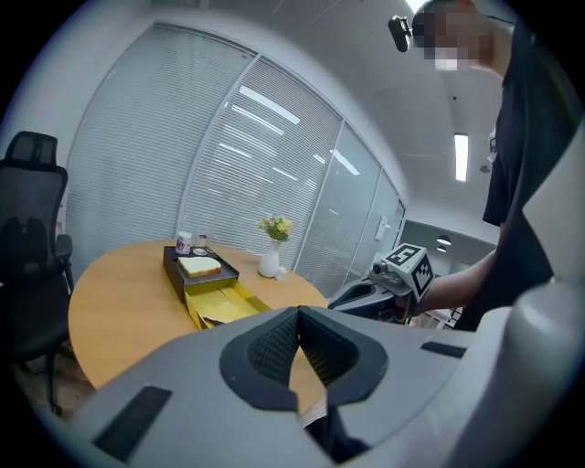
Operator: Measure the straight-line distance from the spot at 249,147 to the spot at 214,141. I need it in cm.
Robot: 26.5 centimetres
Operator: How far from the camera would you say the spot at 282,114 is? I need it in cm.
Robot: 95.8 centimetres
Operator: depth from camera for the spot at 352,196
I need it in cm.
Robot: 166.4 centimetres
